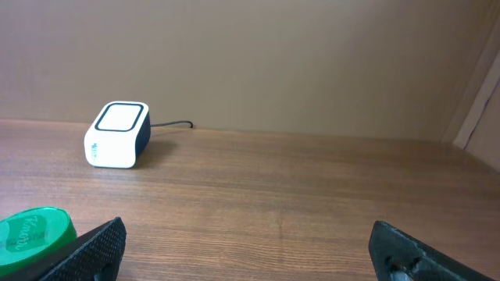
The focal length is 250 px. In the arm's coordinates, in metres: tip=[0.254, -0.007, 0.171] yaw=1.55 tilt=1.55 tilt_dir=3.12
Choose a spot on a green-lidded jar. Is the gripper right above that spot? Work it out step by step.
Green-lidded jar: pixel (37, 230)
Going straight down, the gripper lands: below the image
Error right in the image ≈ -0.175 m
Error up in the image ≈ 0.086 m
Image right, in the arm's axes = (cos(yaw), sin(yaw)) = (cos(1.55), sin(1.55)) = (0.021, 1.000)
Image up, in the arm's axes = (-sin(yaw), cos(yaw)) = (-1.000, 0.021)
Move = error right · image right + error up · image up = -0.175 · (0.021, 1.000) + 0.086 · (-1.000, 0.021) = (-0.090, -0.173) m
New position = tip + move = (0.254, -0.007) + (-0.090, -0.173) = (0.164, -0.180) m
Distance to move = √((-0.090)² + (-0.173)²) = 0.195 m
Lined up (within 0.02 m)? 0.195 ≥ 0.02, so no
